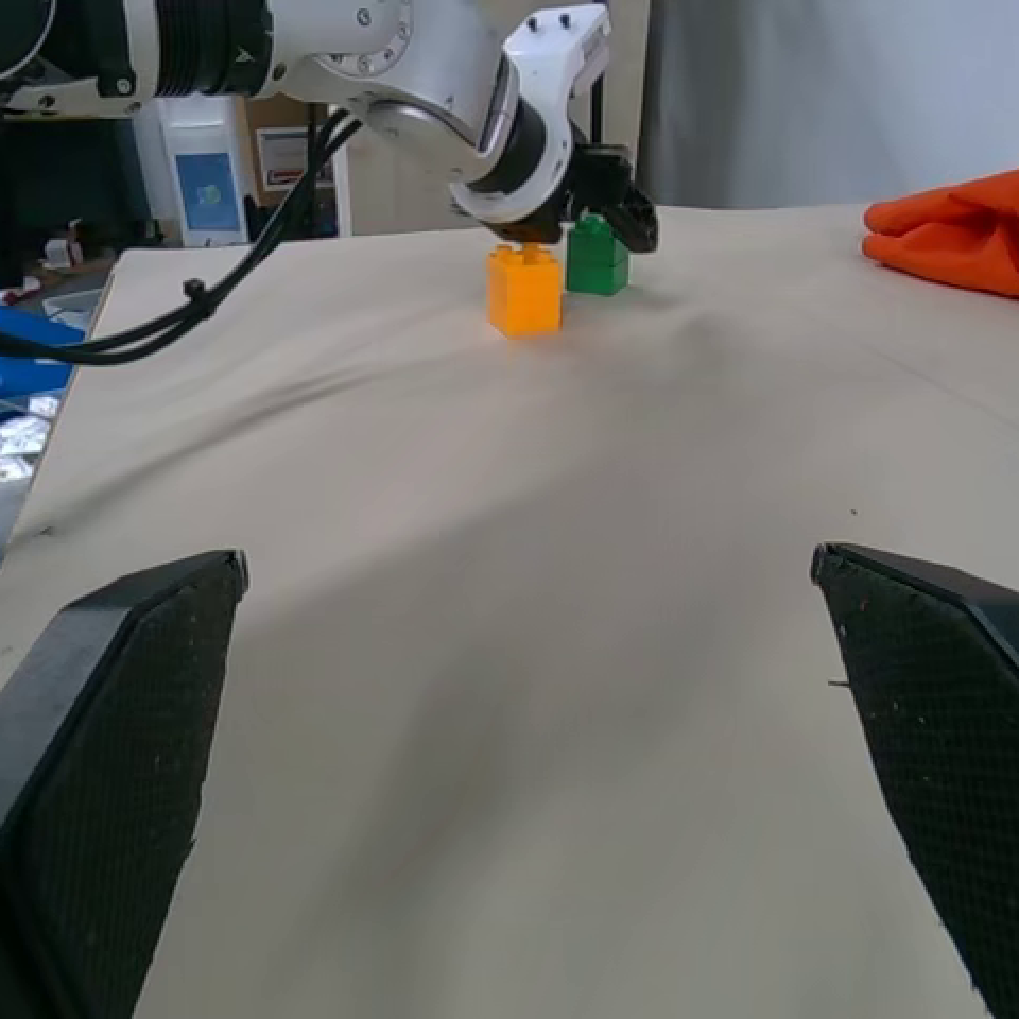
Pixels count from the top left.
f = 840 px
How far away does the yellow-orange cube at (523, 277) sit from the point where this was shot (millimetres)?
435 mm
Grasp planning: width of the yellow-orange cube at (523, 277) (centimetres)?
4 cm
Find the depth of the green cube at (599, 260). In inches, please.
20 in
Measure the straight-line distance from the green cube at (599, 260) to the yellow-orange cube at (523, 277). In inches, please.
4 in
